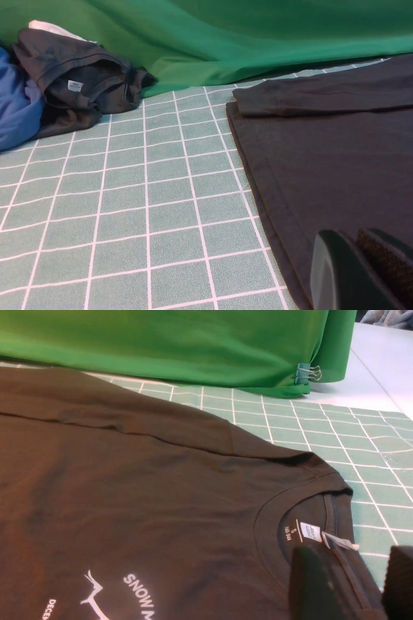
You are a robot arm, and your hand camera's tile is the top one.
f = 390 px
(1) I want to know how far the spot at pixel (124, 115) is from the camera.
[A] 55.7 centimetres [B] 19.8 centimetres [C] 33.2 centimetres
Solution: A
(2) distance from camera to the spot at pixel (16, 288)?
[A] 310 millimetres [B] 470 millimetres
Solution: A
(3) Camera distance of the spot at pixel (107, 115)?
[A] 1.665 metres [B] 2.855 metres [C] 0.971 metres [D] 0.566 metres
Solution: D
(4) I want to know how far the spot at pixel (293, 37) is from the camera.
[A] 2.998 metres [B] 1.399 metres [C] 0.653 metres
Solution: C
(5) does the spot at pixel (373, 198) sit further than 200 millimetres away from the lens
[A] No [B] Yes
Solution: B
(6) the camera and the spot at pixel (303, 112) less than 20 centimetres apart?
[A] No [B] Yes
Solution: A
